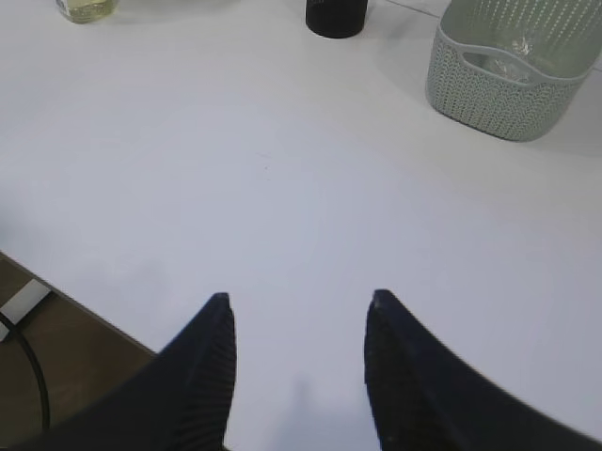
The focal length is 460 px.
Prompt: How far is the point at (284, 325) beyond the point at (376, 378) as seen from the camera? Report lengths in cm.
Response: 24.6 cm

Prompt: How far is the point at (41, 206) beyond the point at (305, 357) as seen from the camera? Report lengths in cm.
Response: 7.3 cm

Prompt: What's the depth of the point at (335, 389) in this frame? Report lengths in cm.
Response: 32.6 cm

